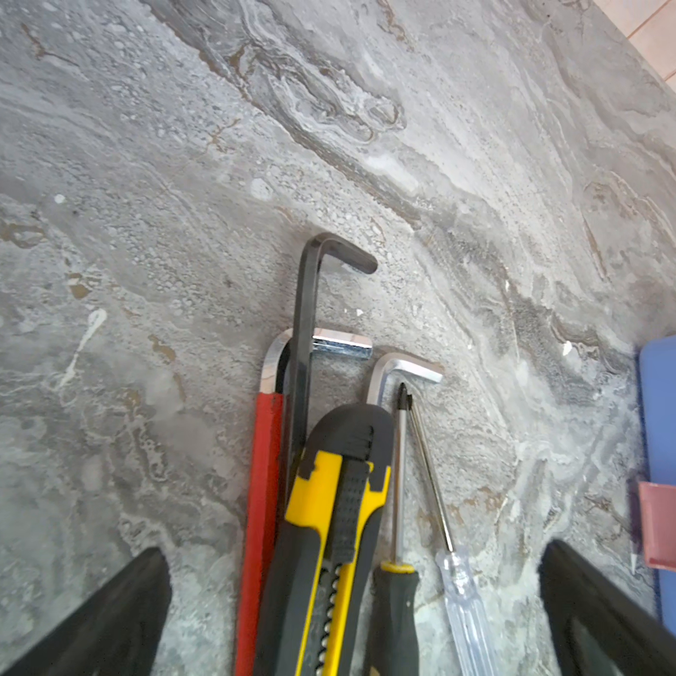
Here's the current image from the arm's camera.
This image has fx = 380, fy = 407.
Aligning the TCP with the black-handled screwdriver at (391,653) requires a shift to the right.
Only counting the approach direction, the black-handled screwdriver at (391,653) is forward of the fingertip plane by 0.02 m.
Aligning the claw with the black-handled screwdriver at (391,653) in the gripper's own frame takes 0.02 m to the right and 0.08 m down.
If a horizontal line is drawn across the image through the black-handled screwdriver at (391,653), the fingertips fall above it.
